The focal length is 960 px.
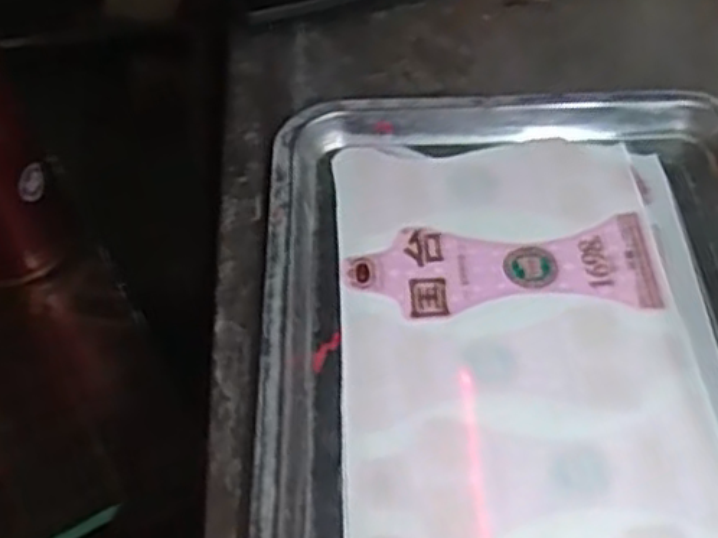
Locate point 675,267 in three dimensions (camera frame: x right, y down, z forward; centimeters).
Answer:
(15.6, -0.1, 46.6)

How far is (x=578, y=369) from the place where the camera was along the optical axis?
0.43 metres

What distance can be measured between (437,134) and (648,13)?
0.616ft

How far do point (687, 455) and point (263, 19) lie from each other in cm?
37.5

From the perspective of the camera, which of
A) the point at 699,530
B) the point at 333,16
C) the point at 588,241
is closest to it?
the point at 699,530

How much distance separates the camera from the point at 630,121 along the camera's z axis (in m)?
0.53

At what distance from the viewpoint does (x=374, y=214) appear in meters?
0.49

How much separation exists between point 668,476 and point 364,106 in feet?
0.84

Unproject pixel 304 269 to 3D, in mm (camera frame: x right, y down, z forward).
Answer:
(-26, 0, 461)

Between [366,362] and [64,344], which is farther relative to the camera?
[64,344]

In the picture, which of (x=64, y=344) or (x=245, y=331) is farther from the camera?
(x=64, y=344)

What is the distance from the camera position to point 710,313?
1.476ft

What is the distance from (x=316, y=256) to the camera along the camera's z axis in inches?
18.58

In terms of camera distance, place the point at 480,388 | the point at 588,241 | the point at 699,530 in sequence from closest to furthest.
the point at 699,530, the point at 480,388, the point at 588,241

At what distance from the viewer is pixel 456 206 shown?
1.630 feet

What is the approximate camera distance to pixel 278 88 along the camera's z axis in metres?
0.57

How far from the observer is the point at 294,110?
0.54 metres

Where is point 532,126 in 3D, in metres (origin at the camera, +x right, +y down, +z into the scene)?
(0.097, -0.080, 0.530)

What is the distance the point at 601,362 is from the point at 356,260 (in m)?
0.13

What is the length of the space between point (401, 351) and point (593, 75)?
23.9 cm

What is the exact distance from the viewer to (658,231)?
48.2cm

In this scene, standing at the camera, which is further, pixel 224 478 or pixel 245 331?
pixel 245 331

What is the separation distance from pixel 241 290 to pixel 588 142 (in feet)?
0.69
